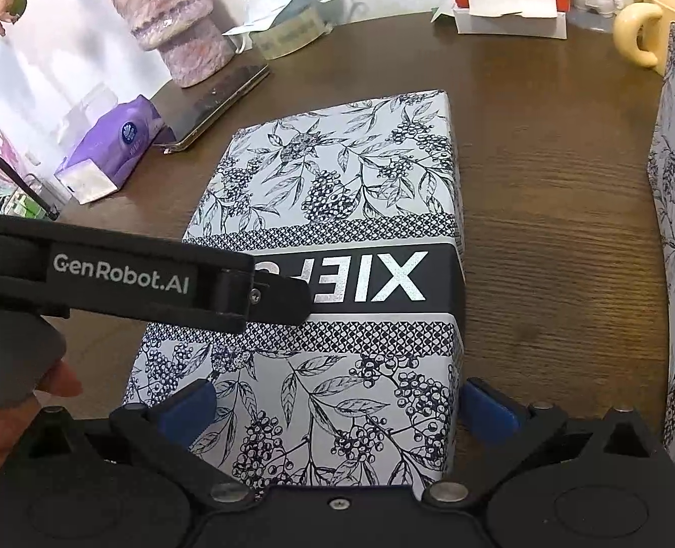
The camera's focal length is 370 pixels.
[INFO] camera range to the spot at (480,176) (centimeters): 22.0
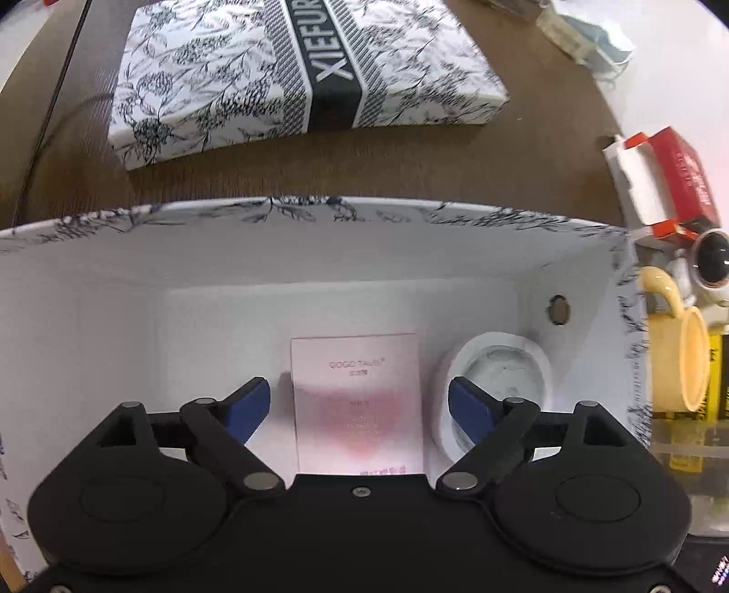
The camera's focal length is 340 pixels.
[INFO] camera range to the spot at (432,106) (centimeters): 20.8
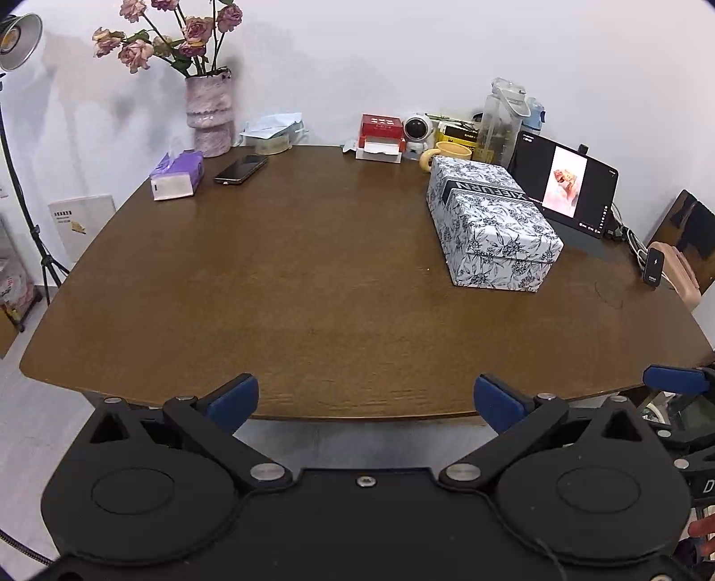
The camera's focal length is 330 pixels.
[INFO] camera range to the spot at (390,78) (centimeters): 75.9
